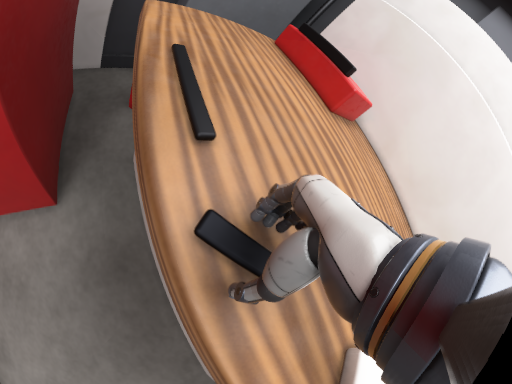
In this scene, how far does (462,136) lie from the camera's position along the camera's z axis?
0.432 meters

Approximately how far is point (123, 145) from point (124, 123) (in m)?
0.208

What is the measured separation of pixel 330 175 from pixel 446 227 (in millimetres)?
672

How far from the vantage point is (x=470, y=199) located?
1.426 feet

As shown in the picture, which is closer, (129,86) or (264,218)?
(264,218)

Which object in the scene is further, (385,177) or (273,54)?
(385,177)

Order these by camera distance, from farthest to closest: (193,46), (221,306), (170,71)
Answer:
(193,46), (170,71), (221,306)

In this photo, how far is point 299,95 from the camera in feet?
1.700

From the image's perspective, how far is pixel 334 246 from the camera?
0.078m

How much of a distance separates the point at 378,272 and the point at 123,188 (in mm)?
1250

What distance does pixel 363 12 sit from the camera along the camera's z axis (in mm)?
586

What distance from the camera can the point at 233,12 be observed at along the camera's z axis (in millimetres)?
1036

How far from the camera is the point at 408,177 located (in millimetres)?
651

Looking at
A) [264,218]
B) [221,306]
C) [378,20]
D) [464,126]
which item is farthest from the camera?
[378,20]

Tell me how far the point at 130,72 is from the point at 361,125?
1.965m

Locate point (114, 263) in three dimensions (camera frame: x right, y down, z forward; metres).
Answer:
(-0.740, 0.374, 0.788)

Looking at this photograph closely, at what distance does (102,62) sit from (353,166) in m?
2.130

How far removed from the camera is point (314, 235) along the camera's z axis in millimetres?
95

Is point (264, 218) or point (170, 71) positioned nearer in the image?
point (264, 218)

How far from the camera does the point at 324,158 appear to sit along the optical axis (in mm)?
410

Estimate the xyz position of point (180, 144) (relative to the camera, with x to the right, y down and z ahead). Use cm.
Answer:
(-9.0, -5.7, 21.7)

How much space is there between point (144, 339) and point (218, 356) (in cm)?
97.6

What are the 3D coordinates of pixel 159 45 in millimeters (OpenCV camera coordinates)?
(-194, -294, 281)
